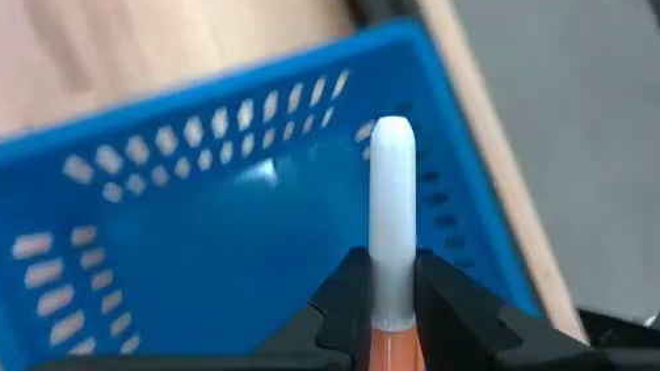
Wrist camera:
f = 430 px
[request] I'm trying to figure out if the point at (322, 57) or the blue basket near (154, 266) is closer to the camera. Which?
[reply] point at (322, 57)
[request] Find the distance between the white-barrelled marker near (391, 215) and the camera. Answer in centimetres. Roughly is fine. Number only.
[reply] 10
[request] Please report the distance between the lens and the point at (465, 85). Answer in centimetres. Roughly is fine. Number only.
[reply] 16
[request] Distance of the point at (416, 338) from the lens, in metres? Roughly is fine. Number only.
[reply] 0.10
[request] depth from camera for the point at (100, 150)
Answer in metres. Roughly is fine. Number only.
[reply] 0.10
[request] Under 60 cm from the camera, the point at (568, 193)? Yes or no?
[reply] No.
